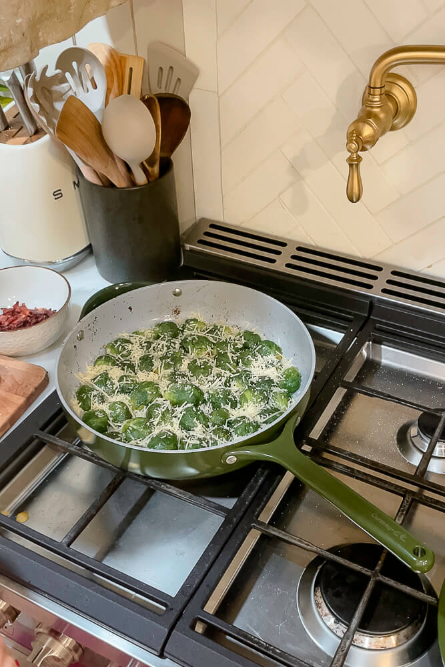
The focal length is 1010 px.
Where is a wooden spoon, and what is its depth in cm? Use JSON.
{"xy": [88, 141], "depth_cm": 120.8}
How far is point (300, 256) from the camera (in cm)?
136.8
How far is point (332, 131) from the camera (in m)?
1.271
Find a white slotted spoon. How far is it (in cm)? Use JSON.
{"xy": [85, 77], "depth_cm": 121.6}
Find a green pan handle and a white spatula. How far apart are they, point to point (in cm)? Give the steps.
Green pan handle: pixel (338, 497), depth: about 101.7 cm
White spatula: pixel (170, 71), depth: about 131.8 cm
Difference in the image plane: about 53.9 cm
Depth difference = 131.8 - 101.7 = 30.1 cm
Total distance = sqrt(difference in the image plane^2 + depth difference^2) = sqrt(53.9^2 + 30.1^2) = 61.7 cm
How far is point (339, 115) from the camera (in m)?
1.257
